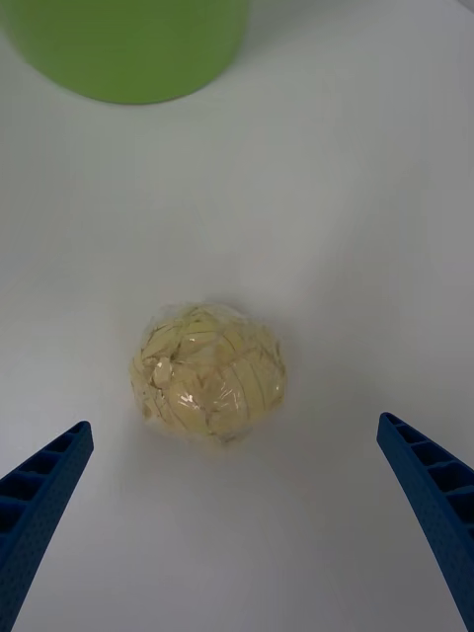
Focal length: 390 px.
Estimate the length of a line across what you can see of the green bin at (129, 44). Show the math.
Real span: about 12.0 cm
Edge pixels: (19, 52), (237, 52)
Apparent span = 237 - 19 = 218 px
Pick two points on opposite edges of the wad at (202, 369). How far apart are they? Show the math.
Real span: about 6.4 cm
Edge pixels: (136, 352), (283, 391)
Apparent span = sqrt((283 - 136)^2 + (391 - 352)^2) = 152 px
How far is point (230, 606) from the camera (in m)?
0.18
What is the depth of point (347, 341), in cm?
21.5
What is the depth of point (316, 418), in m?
0.20
